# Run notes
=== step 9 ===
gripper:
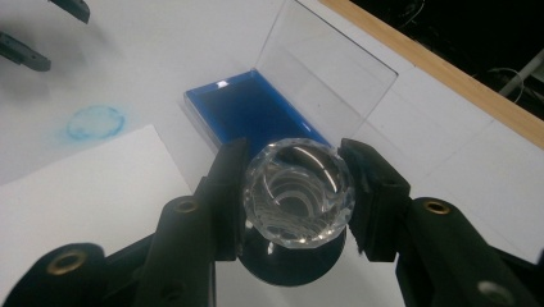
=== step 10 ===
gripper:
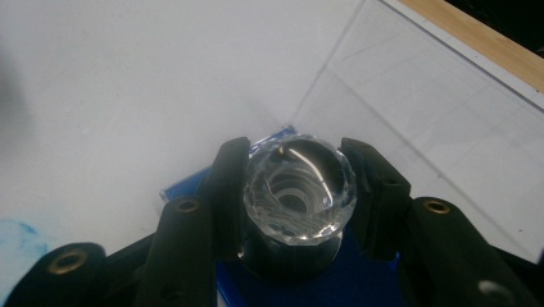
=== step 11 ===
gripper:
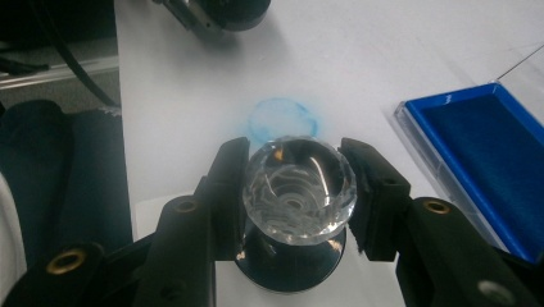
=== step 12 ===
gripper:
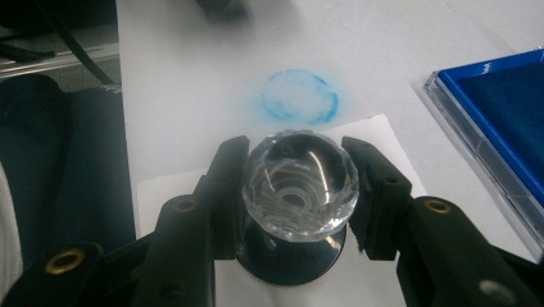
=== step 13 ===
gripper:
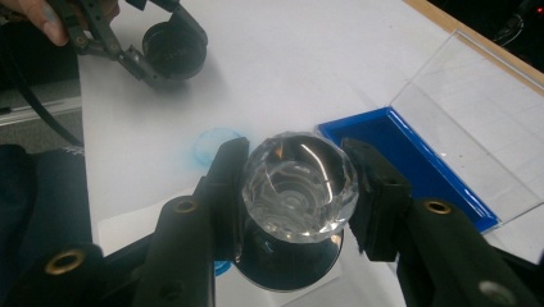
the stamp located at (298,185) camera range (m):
0.08
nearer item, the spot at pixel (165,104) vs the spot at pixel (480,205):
spot at pixel (480,205)
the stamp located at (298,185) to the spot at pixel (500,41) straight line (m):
1.98
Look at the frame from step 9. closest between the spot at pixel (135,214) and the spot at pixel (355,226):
spot at pixel (355,226)
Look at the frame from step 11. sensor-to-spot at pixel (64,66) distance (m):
1.07
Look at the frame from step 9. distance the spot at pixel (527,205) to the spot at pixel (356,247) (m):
0.19
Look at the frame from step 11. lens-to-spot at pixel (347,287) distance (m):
0.14
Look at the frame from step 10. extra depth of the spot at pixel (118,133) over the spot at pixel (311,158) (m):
0.09
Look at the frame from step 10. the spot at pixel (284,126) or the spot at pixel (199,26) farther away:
spot at pixel (199,26)
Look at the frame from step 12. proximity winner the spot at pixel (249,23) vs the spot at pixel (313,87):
spot at pixel (313,87)
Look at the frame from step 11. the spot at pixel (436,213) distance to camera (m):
0.07
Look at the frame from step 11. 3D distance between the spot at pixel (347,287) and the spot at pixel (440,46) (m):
0.24
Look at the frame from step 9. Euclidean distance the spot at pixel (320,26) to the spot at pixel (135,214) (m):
0.22
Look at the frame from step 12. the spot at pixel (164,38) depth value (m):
0.20
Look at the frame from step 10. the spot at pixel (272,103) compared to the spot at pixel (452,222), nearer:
spot at pixel (452,222)
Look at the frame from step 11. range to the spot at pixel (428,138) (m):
0.18
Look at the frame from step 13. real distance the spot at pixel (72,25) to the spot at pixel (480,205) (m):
0.34
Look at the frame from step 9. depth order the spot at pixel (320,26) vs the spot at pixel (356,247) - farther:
spot at pixel (320,26)
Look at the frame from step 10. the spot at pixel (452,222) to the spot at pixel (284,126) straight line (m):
0.14
